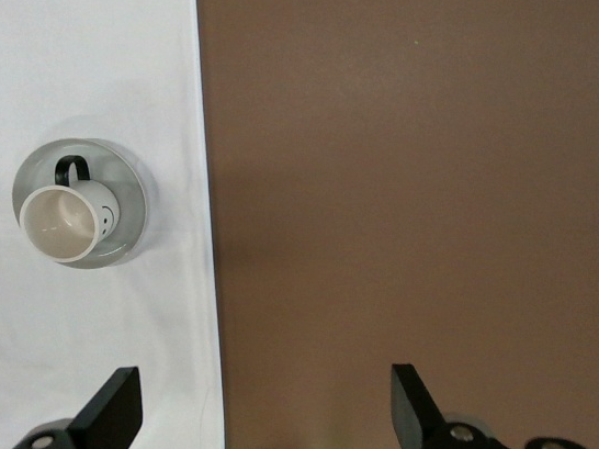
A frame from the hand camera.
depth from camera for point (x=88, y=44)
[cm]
Approximately 54.5cm.

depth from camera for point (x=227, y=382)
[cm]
Approximately 66.5cm.

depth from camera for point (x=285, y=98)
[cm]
Approximately 56.4cm.

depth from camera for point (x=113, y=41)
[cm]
Approximately 54.4cm.

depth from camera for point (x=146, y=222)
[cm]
Approximately 60.4cm.

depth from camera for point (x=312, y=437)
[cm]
Approximately 68.9cm.

